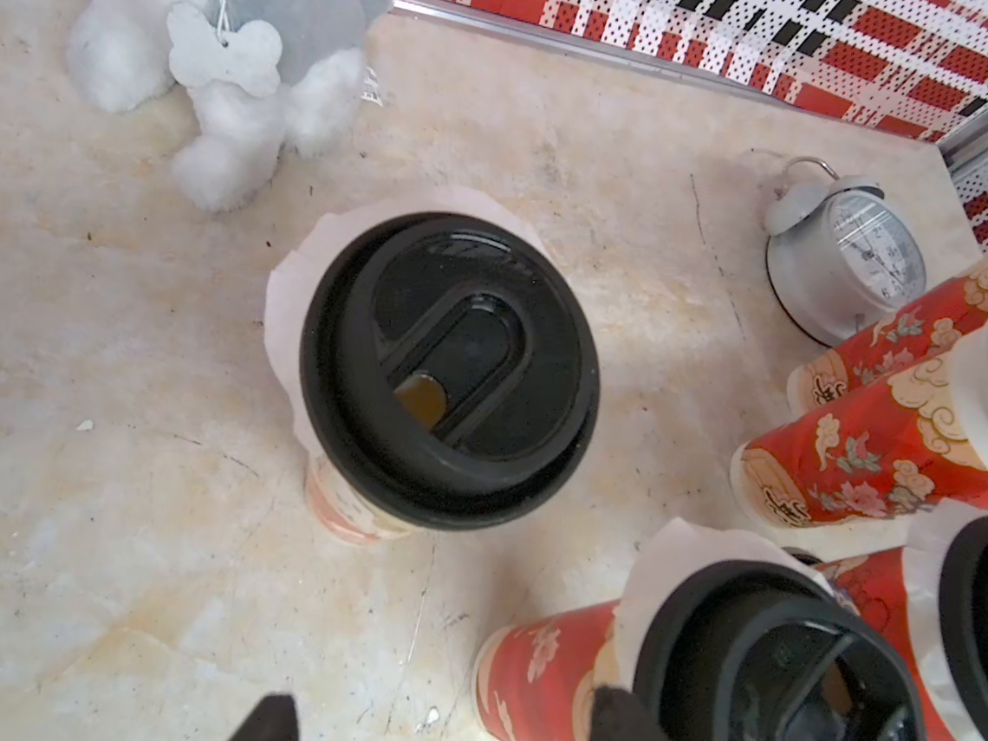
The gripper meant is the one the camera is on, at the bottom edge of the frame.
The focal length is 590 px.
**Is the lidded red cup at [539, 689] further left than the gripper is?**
no

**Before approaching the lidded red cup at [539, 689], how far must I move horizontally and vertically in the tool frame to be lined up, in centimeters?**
Move 3.8 centimeters right and 11.1 centimeters down.

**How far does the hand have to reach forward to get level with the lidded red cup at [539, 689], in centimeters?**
9.1 centimeters more.

